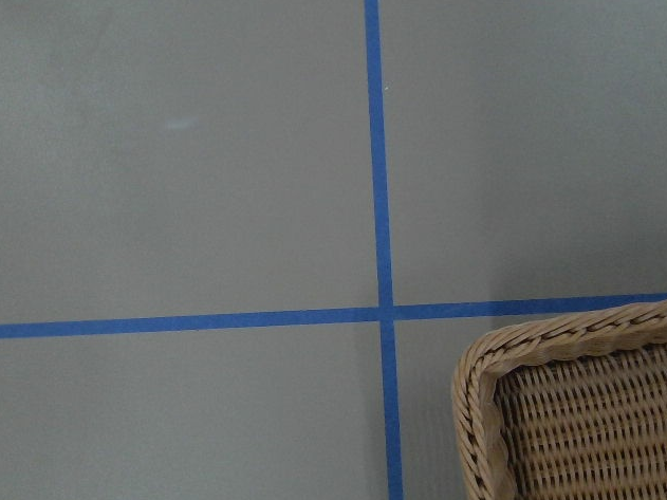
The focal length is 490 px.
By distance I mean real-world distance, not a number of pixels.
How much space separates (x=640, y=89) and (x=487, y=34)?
0.12m

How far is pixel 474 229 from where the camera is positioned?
14.70 inches

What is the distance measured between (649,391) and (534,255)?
0.12 meters

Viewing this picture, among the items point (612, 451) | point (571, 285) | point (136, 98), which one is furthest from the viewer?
point (136, 98)

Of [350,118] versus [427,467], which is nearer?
[427,467]

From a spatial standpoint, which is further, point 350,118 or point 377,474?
point 350,118

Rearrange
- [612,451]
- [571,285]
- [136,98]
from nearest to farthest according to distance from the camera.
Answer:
[612,451] → [571,285] → [136,98]

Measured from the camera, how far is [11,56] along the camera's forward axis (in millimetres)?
406

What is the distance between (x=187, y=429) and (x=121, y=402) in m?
0.06

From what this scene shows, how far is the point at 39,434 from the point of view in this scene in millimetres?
371

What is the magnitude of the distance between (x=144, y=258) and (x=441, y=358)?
24.0 cm

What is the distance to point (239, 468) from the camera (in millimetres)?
362

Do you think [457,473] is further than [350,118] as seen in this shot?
No

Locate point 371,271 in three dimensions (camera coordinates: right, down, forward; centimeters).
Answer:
(2.9, 1.6, 37.3)

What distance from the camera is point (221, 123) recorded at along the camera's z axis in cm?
39.2

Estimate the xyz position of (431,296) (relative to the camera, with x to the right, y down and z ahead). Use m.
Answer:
(0.074, 0.035, 0.369)

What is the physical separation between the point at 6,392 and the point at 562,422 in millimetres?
412

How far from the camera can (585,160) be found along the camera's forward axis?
0.38 metres

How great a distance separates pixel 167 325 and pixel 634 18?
438mm

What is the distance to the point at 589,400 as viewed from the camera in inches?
13.31

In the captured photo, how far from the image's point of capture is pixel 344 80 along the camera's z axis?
0.39 metres

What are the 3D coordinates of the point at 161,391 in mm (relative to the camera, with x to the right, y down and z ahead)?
(-130, 107, 371)

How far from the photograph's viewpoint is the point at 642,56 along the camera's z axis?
1.254 feet
